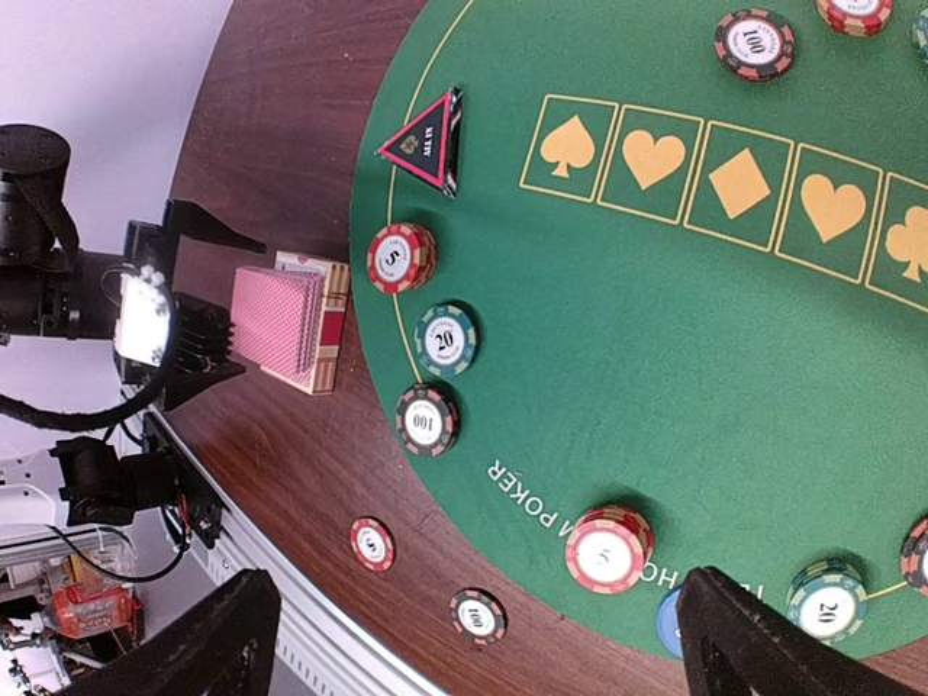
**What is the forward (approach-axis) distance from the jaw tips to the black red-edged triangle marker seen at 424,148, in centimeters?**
Approximately 23.7 centimeters

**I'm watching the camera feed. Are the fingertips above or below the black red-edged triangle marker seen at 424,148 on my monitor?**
Below

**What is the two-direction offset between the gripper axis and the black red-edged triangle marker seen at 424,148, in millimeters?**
Left by 30 millimeters, up by 83 millimeters

